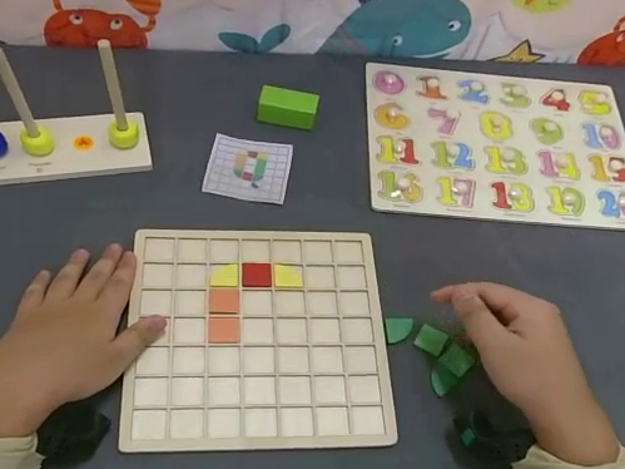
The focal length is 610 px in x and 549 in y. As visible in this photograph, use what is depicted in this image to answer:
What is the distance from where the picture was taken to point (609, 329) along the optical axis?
580 millimetres

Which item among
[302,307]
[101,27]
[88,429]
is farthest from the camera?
[101,27]

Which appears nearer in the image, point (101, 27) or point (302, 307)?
point (302, 307)

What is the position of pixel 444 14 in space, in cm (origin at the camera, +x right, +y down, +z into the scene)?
(14.9, -27.4, 72.0)

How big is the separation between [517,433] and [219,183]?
1.223 ft

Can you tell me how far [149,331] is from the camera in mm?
490

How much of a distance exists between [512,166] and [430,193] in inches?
4.25

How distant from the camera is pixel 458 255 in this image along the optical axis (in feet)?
1.96

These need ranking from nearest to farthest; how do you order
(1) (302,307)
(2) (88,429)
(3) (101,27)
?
(2) (88,429) → (1) (302,307) → (3) (101,27)

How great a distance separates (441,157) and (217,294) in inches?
11.77

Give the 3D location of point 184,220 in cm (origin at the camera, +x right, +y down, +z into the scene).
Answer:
(-12.3, -1.5, 58.2)

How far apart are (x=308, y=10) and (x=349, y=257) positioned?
31.9cm

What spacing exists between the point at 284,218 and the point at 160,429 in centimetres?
24.9

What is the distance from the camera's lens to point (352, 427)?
487 millimetres

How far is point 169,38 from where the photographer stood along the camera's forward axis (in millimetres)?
712

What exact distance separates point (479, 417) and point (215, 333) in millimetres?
231

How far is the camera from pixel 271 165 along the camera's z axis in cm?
63.7

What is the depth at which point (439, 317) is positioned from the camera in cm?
55.2

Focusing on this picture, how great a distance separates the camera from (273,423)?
1.584 ft

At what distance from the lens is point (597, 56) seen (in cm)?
79.1

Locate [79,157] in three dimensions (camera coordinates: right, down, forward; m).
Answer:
(-0.233, -0.085, 0.609)

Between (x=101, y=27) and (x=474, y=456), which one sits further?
(x=101, y=27)
